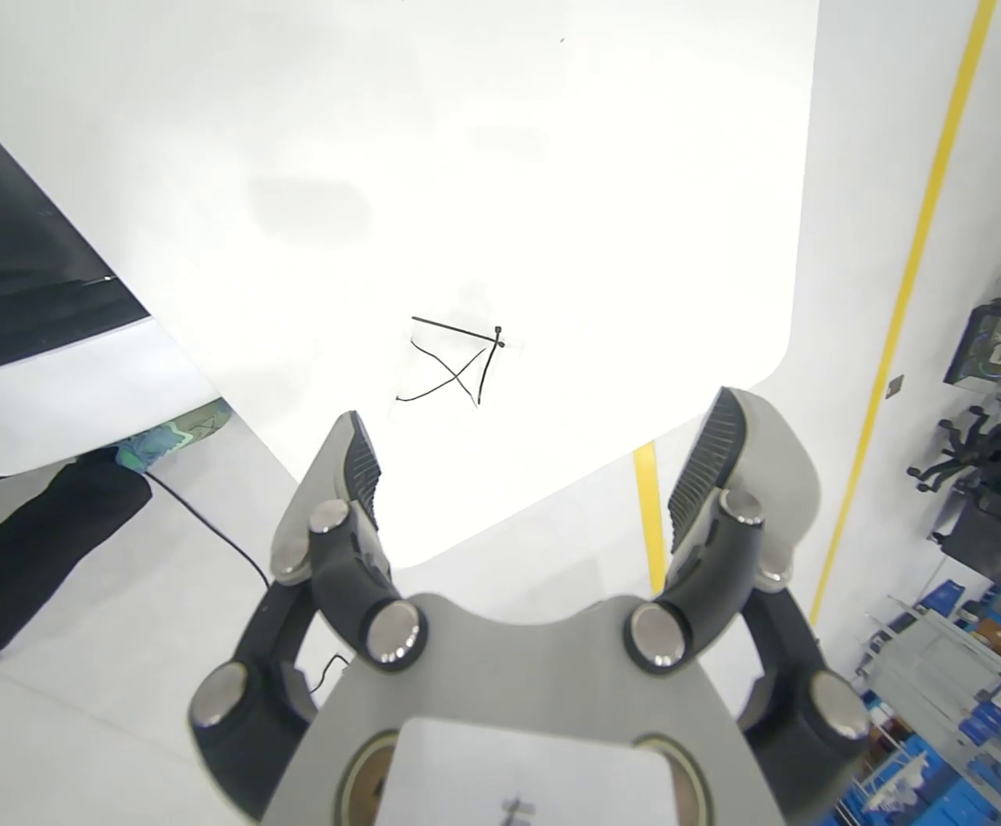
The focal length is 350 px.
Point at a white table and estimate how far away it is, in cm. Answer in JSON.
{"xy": [547, 155], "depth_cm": 28.0}
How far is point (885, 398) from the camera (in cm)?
194.9
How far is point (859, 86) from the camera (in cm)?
114.1
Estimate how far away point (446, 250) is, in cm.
28.2
